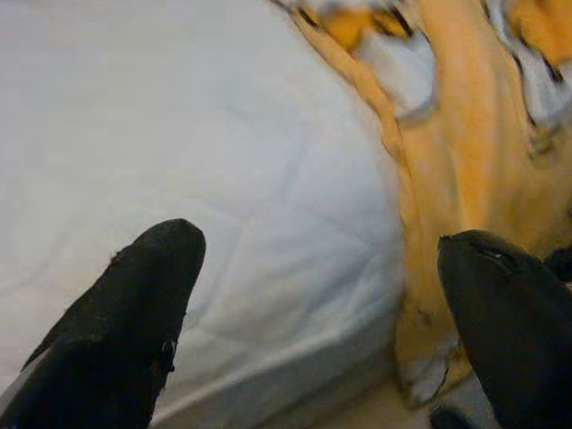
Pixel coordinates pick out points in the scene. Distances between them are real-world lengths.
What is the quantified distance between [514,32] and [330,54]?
6.48 inches

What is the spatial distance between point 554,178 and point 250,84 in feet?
0.941

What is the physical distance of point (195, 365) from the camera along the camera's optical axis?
0.275 meters

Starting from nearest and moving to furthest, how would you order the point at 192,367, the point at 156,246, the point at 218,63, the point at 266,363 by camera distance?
the point at 156,246
the point at 192,367
the point at 266,363
the point at 218,63

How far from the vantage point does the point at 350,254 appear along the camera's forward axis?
11.46 inches

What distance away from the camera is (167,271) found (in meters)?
0.079

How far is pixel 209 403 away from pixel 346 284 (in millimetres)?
153

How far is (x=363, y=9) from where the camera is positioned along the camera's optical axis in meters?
0.360

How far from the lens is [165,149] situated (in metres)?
0.318

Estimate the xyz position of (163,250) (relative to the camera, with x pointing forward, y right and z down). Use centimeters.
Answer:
(8.0, -2.6, 0.8)

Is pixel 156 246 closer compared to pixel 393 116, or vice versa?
pixel 156 246

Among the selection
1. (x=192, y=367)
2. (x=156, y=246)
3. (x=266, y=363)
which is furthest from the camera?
(x=266, y=363)

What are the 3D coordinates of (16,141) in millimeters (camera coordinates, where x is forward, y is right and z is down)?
(344, -250, -68)

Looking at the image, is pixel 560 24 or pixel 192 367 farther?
pixel 560 24

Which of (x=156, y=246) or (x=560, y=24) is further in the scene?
(x=560, y=24)

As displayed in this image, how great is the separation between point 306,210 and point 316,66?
0.156m

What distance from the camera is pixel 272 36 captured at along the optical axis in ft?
1.294

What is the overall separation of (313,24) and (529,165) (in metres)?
0.247

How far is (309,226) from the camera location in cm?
28.4

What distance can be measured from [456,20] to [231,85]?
0.705ft

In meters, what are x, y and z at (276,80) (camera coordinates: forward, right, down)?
(0.353, -0.009, -0.127)

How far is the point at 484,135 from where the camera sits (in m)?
0.300

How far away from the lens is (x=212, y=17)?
431mm
